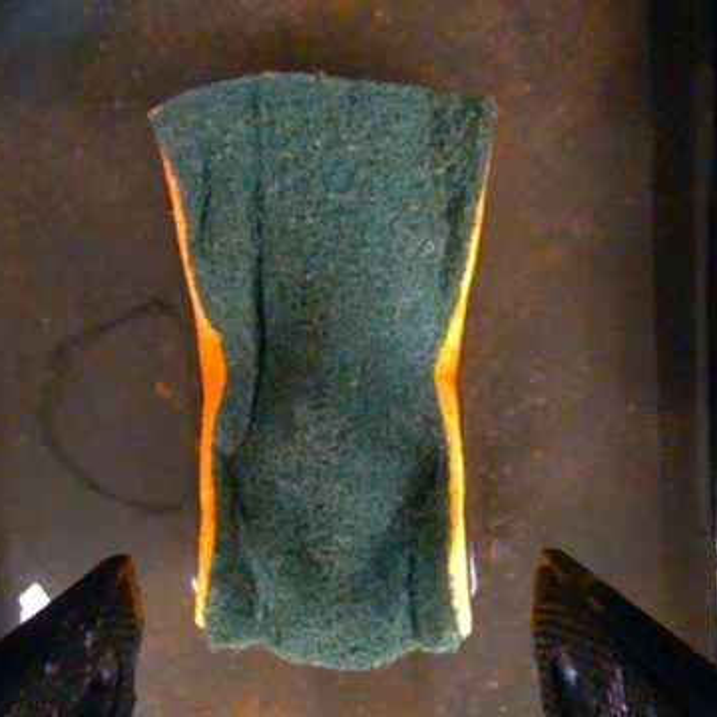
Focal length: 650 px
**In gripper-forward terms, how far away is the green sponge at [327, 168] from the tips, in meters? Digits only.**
0.028

